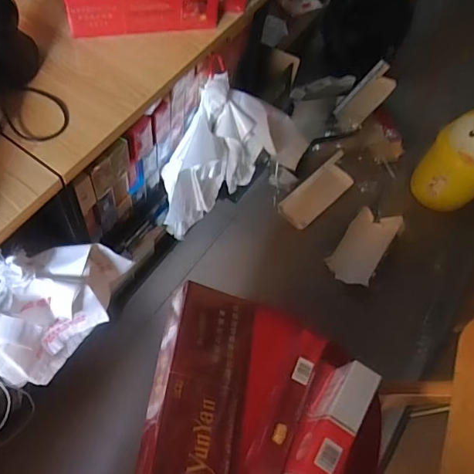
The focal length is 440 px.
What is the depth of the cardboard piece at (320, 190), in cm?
158.9
